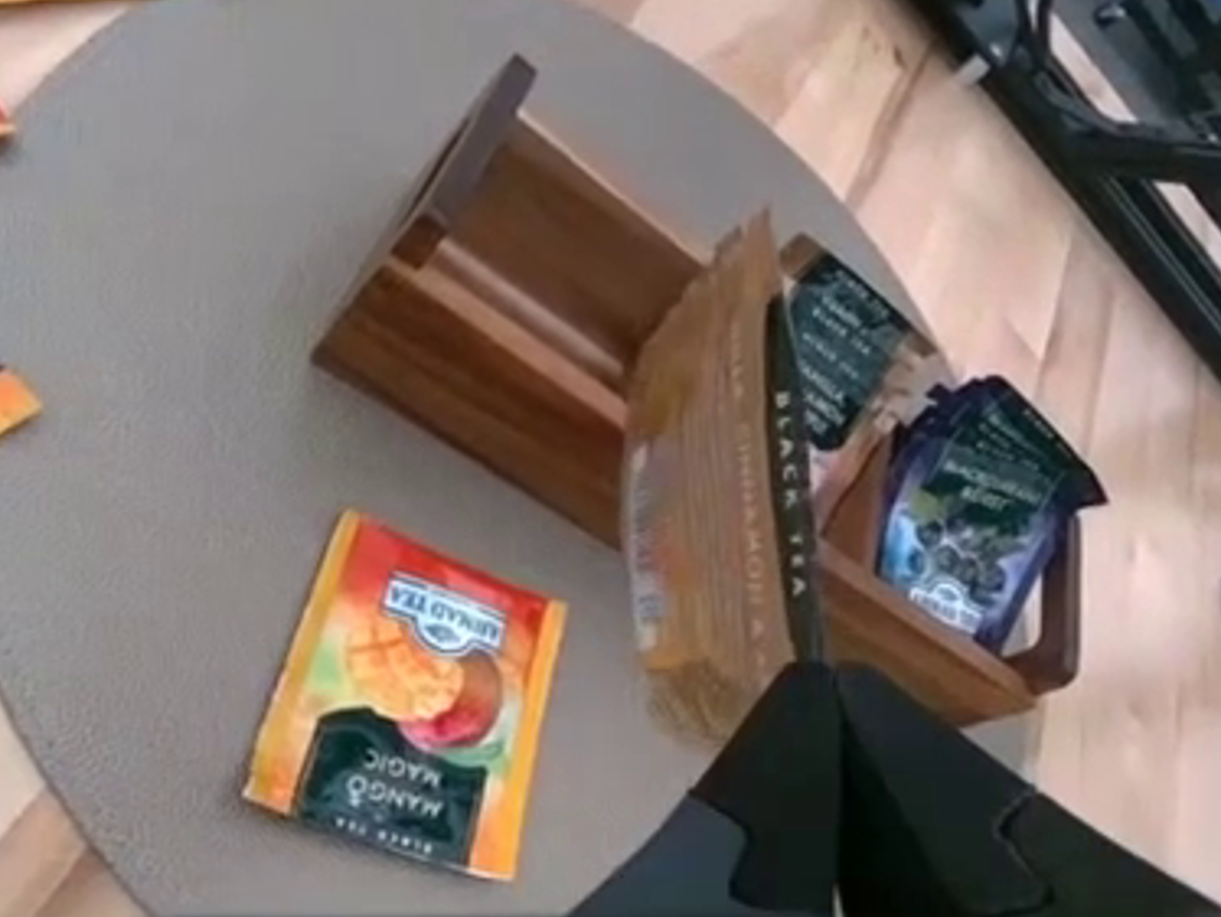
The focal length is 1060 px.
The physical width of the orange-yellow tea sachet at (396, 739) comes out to sixty-four millimetres.
